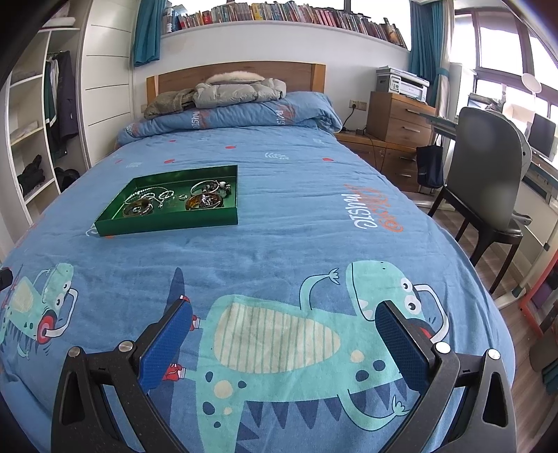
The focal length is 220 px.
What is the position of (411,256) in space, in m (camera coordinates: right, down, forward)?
(0.213, 0.032, 0.316)

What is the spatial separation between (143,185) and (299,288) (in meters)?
0.495

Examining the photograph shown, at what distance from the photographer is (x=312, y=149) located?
2.710 feet

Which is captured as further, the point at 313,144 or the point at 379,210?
the point at 313,144

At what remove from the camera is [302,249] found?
1.059 ft

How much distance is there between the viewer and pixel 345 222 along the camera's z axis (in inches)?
15.14

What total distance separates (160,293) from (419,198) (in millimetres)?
2076

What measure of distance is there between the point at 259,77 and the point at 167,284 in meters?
1.608

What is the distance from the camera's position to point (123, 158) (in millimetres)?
772

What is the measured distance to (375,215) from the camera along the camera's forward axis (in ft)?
1.349

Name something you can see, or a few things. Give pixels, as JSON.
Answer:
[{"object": "grey chair", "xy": [488, 181]}]

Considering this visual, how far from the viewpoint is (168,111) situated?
1097 millimetres

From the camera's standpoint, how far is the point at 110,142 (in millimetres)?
1226

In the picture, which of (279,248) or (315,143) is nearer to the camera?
(279,248)

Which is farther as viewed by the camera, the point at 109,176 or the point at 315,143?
the point at 315,143

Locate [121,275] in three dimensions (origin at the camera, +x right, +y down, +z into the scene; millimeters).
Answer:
(-248, 57, 255)

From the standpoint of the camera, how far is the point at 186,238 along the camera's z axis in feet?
1.071

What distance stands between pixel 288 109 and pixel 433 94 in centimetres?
140.4
